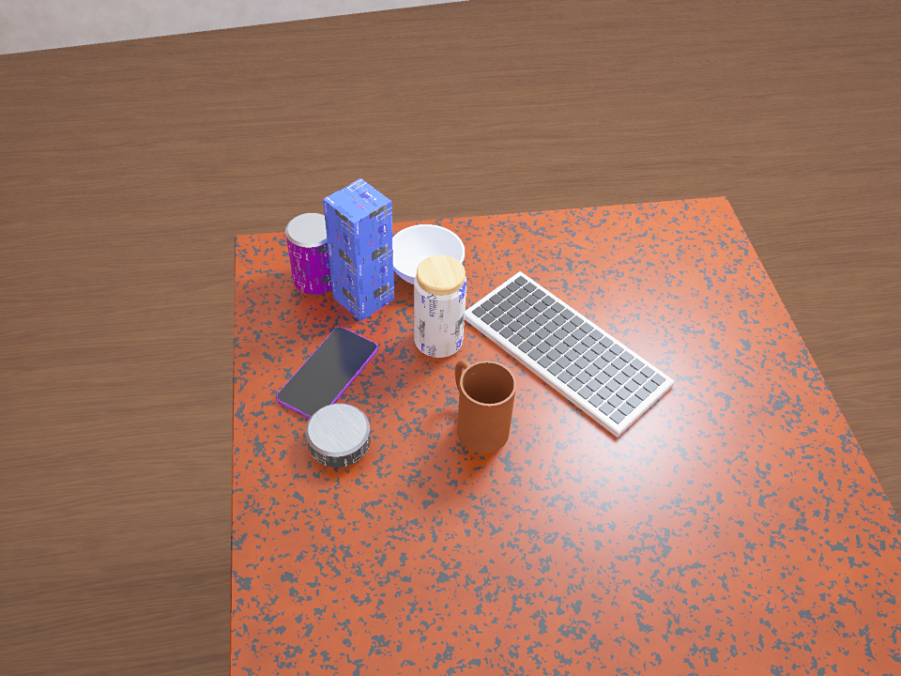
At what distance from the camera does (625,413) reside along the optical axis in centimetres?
119.0

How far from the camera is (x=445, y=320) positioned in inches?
47.08

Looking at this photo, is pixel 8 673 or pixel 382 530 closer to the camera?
pixel 382 530

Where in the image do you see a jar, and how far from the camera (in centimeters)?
(439, 305), 117.1 centimeters

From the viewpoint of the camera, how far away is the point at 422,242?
1.393m

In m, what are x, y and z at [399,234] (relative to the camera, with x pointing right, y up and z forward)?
(-0.081, 0.165, 1.365)

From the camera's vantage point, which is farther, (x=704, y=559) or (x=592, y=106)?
(x=592, y=106)

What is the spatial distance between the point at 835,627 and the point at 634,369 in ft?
1.368

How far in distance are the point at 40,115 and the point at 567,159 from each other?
5.933ft

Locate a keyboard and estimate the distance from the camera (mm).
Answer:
[569, 352], 1257 mm

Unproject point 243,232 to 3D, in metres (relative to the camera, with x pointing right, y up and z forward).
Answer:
(-0.629, 0.321, 2.613)

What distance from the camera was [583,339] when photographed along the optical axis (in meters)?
1.274

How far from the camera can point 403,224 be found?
144.6 centimetres

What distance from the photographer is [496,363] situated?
1.120m

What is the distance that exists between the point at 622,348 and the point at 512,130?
6.136 feet

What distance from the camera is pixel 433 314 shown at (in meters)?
1.186

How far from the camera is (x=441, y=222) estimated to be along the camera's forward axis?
145.2 cm

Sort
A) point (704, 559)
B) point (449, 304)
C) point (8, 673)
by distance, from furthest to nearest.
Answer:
point (8, 673) → point (449, 304) → point (704, 559)

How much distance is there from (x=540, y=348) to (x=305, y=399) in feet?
1.135
